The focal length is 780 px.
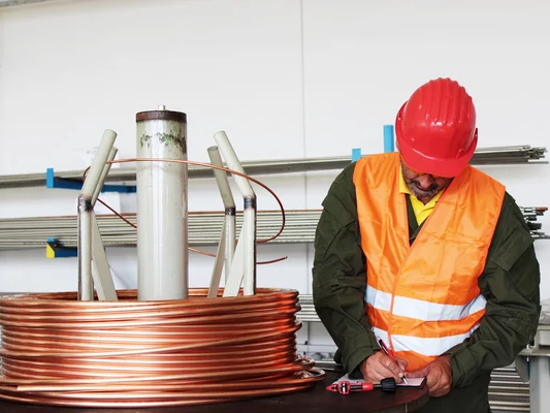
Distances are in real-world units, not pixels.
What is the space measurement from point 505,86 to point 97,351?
3115mm

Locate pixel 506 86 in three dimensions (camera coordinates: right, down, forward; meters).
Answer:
(1.19, -0.62, 4.03)

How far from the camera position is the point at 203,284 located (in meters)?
4.62

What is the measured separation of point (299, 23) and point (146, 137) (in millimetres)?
2929

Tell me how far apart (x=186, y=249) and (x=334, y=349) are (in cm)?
274

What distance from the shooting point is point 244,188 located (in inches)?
65.8

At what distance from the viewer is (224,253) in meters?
1.96

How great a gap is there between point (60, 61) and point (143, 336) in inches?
153

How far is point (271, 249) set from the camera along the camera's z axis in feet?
14.7

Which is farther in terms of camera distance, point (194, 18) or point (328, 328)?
point (194, 18)

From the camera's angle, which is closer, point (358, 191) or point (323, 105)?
point (358, 191)

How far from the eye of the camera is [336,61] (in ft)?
14.3

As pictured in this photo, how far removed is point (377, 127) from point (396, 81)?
0.89 feet

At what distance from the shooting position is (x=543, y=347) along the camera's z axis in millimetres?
3120

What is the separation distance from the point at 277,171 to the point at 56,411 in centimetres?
287

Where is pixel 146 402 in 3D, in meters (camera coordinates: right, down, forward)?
(-0.23, 0.35, 1.42)

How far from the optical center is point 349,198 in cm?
210

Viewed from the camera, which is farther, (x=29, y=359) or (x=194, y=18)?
(x=194, y=18)

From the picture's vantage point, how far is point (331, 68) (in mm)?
4374

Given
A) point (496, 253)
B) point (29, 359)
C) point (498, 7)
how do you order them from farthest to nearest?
point (498, 7), point (496, 253), point (29, 359)

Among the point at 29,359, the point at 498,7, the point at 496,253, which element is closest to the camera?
the point at 29,359

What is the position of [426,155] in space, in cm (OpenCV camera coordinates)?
(38, -13, 196)

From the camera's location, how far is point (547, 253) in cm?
397
